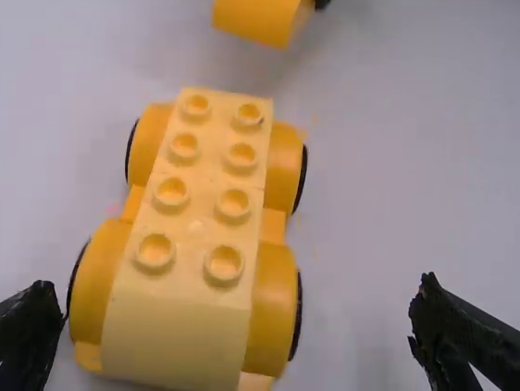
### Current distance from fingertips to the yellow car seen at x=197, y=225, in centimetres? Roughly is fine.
About 2 centimetres.

